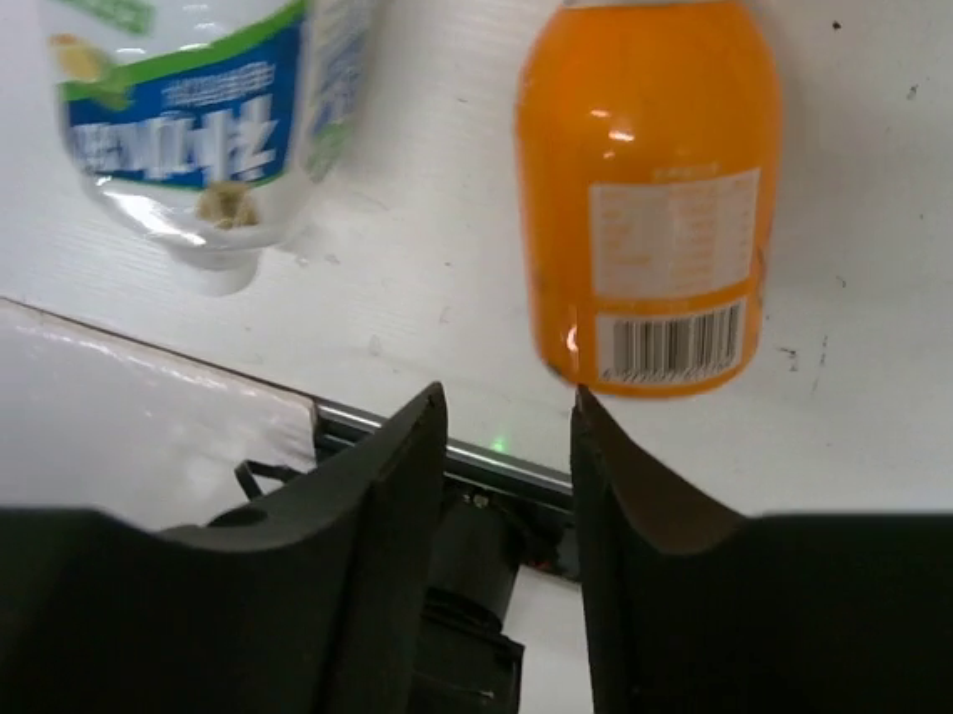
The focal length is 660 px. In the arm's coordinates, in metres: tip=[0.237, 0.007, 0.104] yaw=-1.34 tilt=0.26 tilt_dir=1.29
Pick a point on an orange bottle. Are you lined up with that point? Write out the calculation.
Orange bottle: pixel (647, 106)
Where the gripper would land: (536, 316)
Error right in the picture ≈ 0.021 m
Error up in the picture ≈ 0.056 m
Picture right, in the arm's axes = (cos(yaw), sin(yaw)) = (cos(-1.34), sin(-1.34)) = (0.229, -0.973)
Picture up, in the arm's axes = (-sin(yaw), cos(yaw)) = (0.973, 0.229)
Move = error right * picture right + error up * picture up = 0.021 * (0.229, -0.973) + 0.056 * (0.973, 0.229) = (0.059, -0.008) m
Target = tip + move = (0.237, 0.007) + (0.059, -0.008) = (0.296, -0.001) m
Distance to move = sqrt(0.059^2 + (-0.008)^2) = 0.060 m
Lined up (within 0.02 m)? 0.060 >= 0.02, so no
